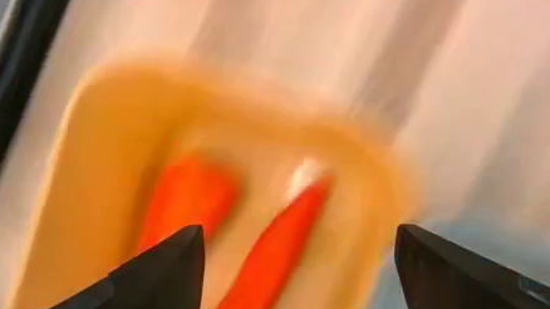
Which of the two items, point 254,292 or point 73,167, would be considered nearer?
point 73,167

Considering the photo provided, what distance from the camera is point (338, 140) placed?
220mm

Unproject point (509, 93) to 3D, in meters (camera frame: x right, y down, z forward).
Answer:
(0.117, -0.030, 0.207)

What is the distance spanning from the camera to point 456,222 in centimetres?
20.6

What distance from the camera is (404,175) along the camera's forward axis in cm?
21.4

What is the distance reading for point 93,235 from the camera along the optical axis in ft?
0.653

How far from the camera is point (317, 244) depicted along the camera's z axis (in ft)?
0.712

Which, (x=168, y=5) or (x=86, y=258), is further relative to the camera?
(x=168, y=5)

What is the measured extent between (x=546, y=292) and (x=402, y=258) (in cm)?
3.6

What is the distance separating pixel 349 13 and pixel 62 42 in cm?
18.5

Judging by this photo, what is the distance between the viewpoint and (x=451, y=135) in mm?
211

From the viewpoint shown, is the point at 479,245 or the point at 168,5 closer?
the point at 479,245

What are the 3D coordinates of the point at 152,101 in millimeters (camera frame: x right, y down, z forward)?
(-58, -25, 193)

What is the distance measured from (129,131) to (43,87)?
114mm

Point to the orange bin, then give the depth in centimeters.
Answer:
(83,184), 18.3 centimeters

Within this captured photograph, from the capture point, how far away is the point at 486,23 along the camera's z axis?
0.696ft

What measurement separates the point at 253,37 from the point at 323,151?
0.260ft

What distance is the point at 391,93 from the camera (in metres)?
0.219
